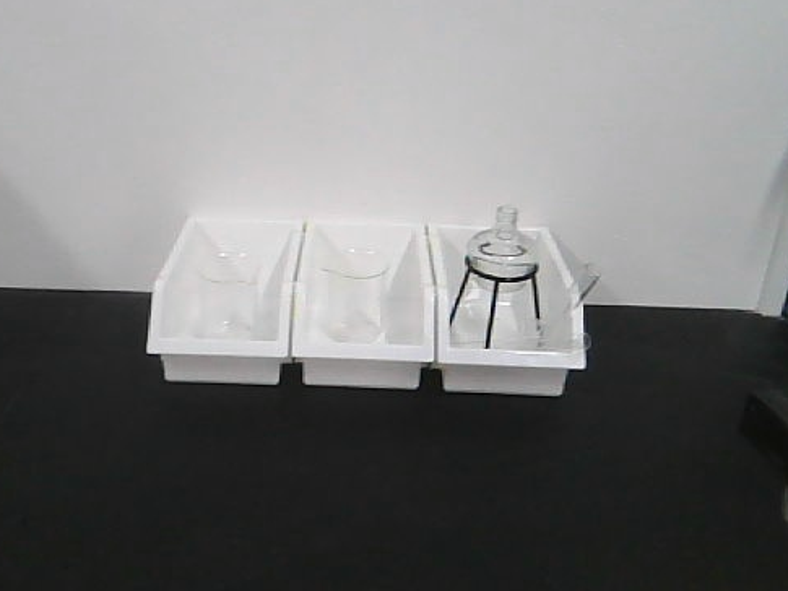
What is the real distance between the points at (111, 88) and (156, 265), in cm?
24.7
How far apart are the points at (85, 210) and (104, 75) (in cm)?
18.6
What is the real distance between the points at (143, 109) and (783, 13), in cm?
76.5
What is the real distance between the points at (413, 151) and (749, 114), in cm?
40.4
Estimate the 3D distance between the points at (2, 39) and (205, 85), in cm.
26.2
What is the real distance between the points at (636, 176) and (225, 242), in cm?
53.7
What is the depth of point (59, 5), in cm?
97.9
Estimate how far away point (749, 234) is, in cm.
102.7
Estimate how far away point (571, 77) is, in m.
0.964
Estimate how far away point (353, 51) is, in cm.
96.7
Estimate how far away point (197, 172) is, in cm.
104.7
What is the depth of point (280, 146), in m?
1.027
